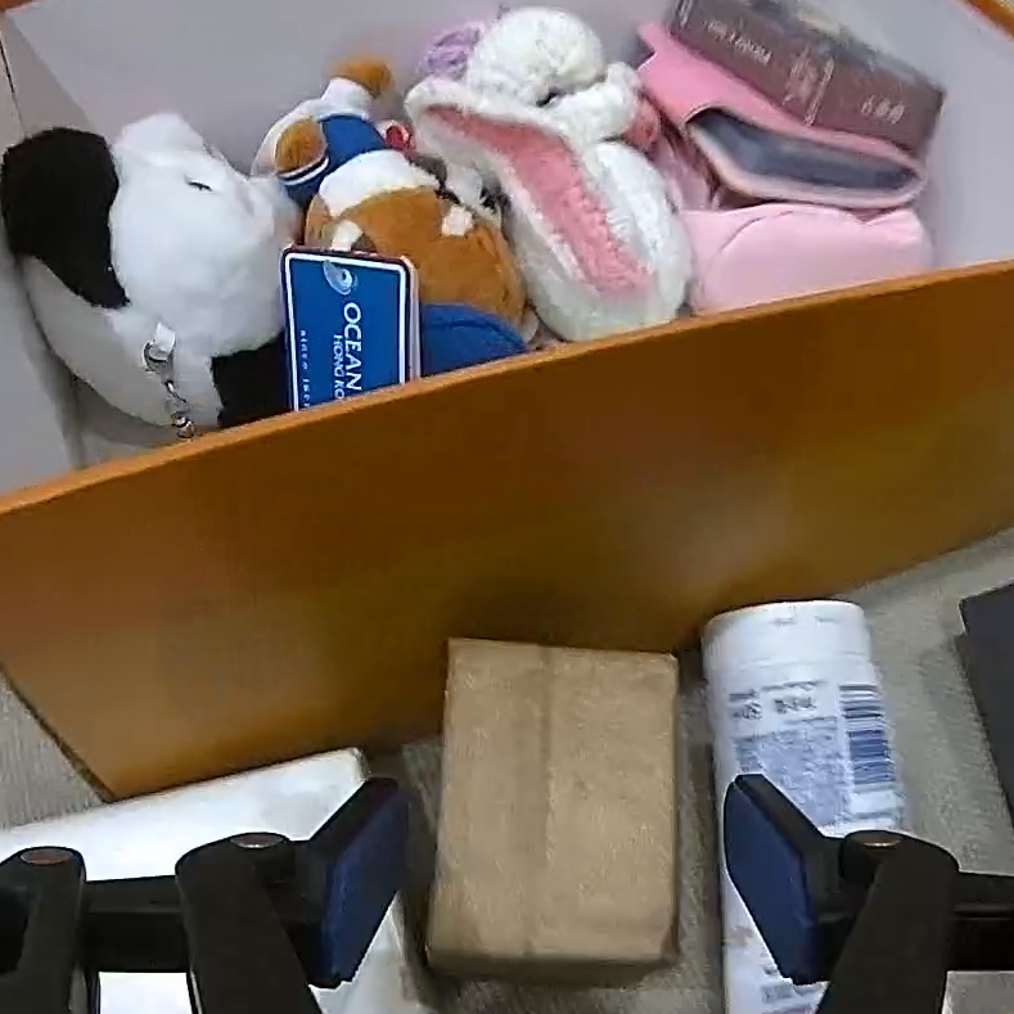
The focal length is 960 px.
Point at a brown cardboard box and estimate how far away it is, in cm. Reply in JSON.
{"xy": [553, 806], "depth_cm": 14.1}
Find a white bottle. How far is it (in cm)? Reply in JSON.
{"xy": [806, 726], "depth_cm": 20.8}
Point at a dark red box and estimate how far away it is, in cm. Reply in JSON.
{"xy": [810, 58], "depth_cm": 26.0}
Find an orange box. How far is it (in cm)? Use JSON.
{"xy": [567, 510], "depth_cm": 16.7}
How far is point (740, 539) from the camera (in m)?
0.205
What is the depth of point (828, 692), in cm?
21.2
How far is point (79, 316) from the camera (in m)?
0.190
